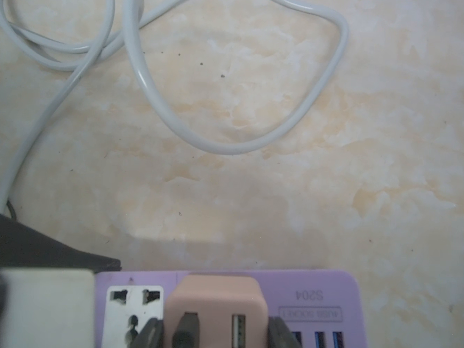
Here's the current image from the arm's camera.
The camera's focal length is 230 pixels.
Which direction, right or left from the camera's perspective, does the pale pink plug block at [216, 301] travel if someone pushes it directly away from the short lilac power strip?
Answer:
left
Moving from the short lilac power strip to the pale pink plug block at [216, 301], does the horizontal pixel coordinate increase?
Answer:
no
